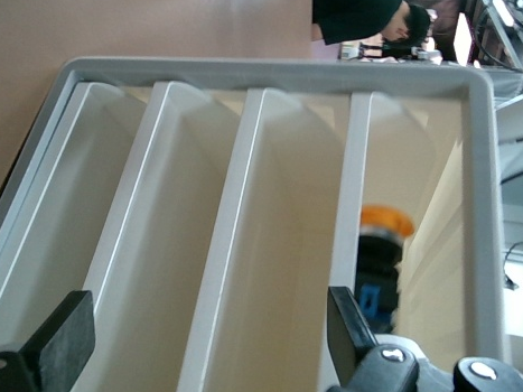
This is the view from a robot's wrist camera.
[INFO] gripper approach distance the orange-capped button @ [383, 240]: 6.7 cm.
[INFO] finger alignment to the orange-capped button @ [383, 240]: Right by 8.7 cm; up by 0.2 cm.
